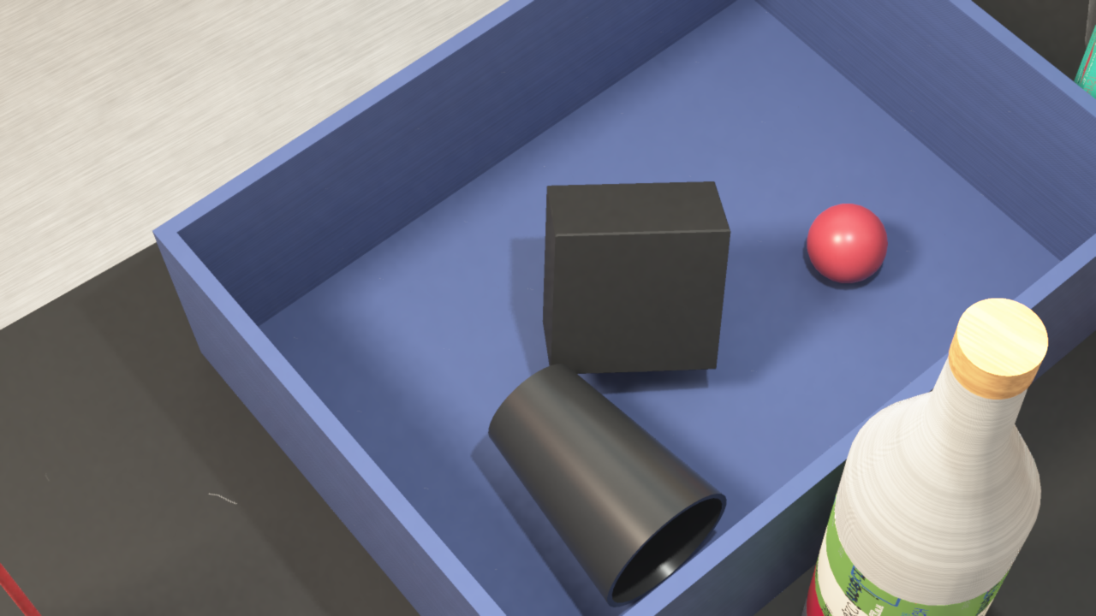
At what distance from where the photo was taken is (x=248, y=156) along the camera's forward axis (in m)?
1.881

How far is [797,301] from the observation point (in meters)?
0.934

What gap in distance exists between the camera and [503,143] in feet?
3.196

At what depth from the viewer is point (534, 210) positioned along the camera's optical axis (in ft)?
3.176

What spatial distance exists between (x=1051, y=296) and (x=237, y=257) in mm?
399

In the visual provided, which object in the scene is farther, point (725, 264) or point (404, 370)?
point (404, 370)

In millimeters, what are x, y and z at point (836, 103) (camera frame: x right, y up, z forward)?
(167, 118, 1001)

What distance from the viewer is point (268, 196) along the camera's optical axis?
85.6 cm

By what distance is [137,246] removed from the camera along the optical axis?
71.84 inches

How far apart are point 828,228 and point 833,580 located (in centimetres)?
23.9

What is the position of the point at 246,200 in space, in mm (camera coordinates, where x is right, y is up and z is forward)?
(-148, 53, 846)

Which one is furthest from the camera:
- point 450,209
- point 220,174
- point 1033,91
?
point 220,174

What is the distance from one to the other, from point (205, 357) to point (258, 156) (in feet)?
3.225

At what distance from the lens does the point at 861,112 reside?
3.273ft

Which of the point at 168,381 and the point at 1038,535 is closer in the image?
the point at 1038,535

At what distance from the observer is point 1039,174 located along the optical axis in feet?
2.994

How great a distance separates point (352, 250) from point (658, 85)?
0.684ft
